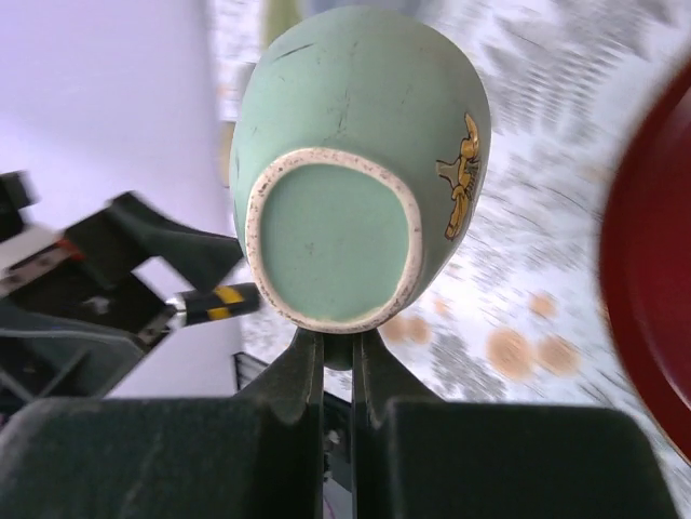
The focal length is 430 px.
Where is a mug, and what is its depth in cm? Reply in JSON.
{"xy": [361, 143], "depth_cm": 8.8}
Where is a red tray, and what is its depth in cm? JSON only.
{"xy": [646, 226], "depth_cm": 25.4}
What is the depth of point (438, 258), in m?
0.106
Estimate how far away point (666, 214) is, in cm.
24.5
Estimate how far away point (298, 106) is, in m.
0.093
